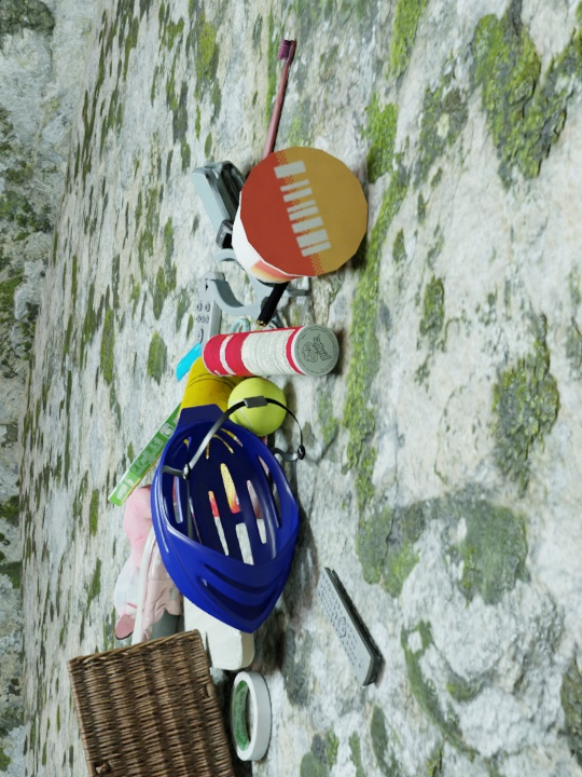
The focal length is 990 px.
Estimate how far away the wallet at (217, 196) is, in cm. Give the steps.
Opposite edges: (205, 164), (232, 222)
Physical span across the view ≈ 8.3 cm
Span in the image = √((232 - 205)² + (222 - 164)²) = 64 px
Distance = focal length · physical span / span in the image = 990 · 8.3 / 64 = 128.4 cm
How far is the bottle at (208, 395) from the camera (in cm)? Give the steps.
Opposite edges: (205, 365), (179, 425)
Physical span across the view ≈ 7.9 cm
Span in the image = √((205 - 179)² + (425 - 365)²) = 65 px
Distance = focal length · physical span / span in the image = 990 · 7.9 / 65 = 120.3 cm
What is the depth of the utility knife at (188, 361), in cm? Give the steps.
Opposite edges: (202, 342), (174, 378)
Physical span across the view ≈ 6.3 cm
Span in the image = √((202 - 174)² + (378 - 342)²) = 46 px
Distance = focal length · physical span / span in the image = 990 · 6.3 / 46 = 135.6 cm
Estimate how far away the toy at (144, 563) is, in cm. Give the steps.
Opposite edges: (144, 485), (148, 639)
Physical span across the view ≈ 21.9 cm
Span in the image = √((148 - 144)² + (639 - 485)²) = 154 px
Distance = focal length · physical span / span in the image = 990 · 21.9 / 154 = 140.8 cm
